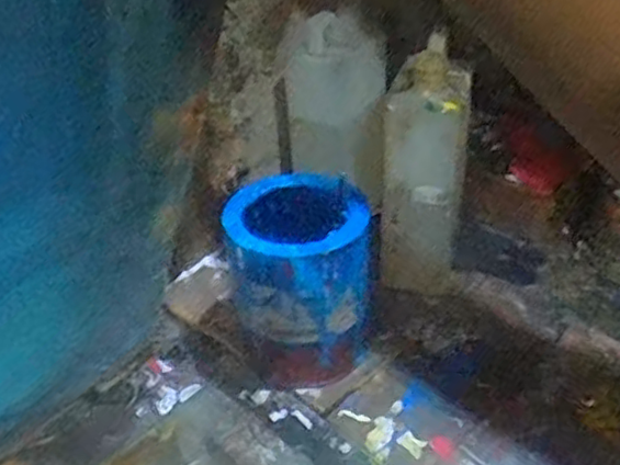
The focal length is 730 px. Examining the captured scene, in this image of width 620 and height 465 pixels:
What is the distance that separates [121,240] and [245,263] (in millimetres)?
156

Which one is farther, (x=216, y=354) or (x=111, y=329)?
(x=216, y=354)

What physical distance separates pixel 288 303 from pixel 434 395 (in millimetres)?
149

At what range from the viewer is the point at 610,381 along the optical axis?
0.58 m

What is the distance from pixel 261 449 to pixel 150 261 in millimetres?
202

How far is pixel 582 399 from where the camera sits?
573 mm

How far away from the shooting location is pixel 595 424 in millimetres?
556

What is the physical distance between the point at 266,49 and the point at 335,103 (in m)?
0.12

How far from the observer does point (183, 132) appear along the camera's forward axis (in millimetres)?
346

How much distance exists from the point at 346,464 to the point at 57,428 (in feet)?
0.73

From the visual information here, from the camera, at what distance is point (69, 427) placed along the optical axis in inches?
22.28

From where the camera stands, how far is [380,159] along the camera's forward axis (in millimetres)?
621

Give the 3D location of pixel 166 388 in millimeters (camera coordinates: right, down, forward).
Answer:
(-118, 129, 603)

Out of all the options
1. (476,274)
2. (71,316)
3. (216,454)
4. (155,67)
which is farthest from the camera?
(476,274)

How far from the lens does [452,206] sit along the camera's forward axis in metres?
0.61

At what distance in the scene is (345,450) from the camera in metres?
0.55

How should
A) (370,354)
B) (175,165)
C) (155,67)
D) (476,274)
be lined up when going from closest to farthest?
(155,67)
(175,165)
(370,354)
(476,274)

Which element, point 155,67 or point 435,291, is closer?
point 155,67

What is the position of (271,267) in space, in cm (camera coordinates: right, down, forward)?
(-2.7, 2.5, 52.1)

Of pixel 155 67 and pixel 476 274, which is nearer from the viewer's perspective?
pixel 155 67

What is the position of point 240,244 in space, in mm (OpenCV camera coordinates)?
(-50, 8, 528)

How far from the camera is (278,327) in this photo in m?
0.55

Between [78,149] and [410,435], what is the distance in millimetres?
357
